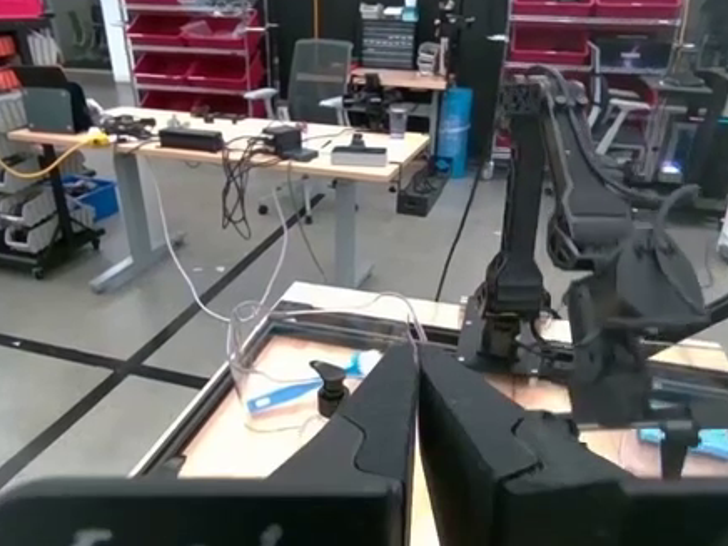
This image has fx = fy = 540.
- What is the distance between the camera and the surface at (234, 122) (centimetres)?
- 254 centimeters.
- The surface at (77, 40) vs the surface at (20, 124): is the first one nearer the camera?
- No.
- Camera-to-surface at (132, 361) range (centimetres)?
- 221 centimeters.
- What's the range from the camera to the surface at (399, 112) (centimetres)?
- 241 centimeters.
